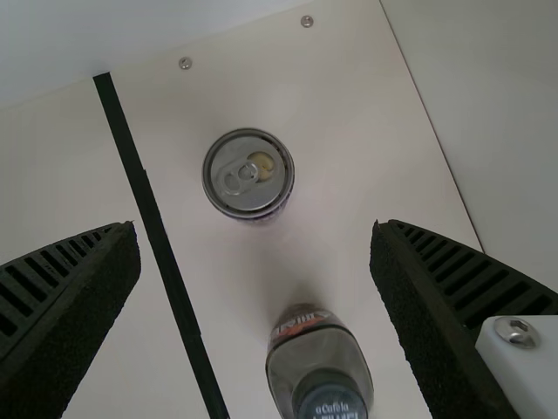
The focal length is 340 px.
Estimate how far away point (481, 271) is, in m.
0.082
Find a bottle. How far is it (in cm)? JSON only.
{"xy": [316, 368], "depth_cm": 19.7}
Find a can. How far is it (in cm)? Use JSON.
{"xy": [248, 166], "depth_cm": 20.3}
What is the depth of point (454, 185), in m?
0.357
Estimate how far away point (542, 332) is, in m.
0.061
